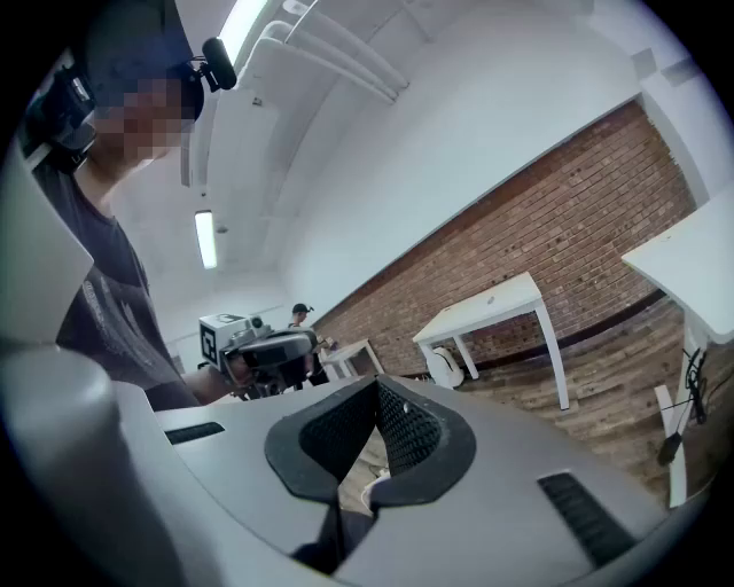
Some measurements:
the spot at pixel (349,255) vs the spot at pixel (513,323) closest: spot at pixel (513,323)
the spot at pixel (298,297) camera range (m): 3.3
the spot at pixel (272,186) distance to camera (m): 2.0
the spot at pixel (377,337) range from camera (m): 2.3
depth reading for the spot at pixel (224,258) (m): 2.7
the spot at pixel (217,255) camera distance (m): 2.5
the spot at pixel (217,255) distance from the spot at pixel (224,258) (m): 0.2
